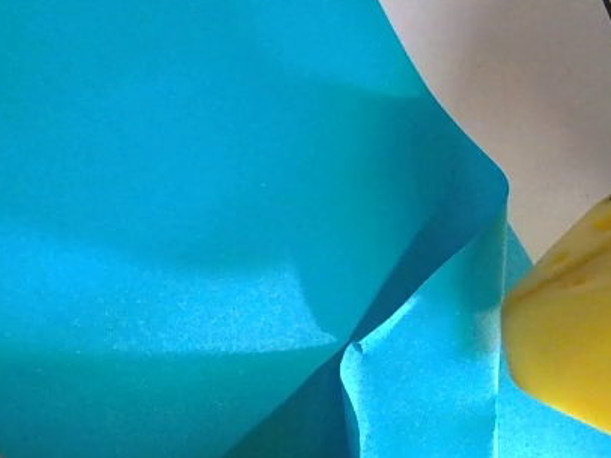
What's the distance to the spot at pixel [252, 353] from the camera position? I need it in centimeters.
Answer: Roughly 9.1 cm
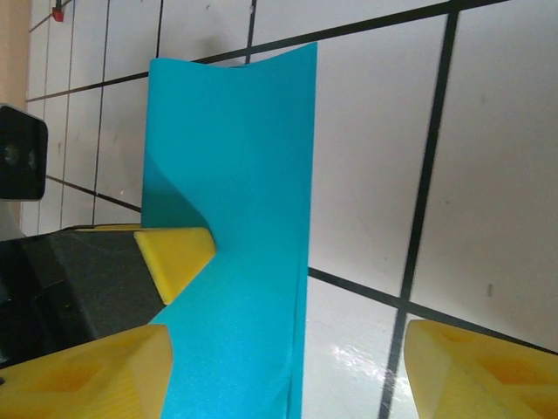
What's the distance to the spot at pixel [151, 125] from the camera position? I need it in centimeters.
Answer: Roughly 17.4 cm
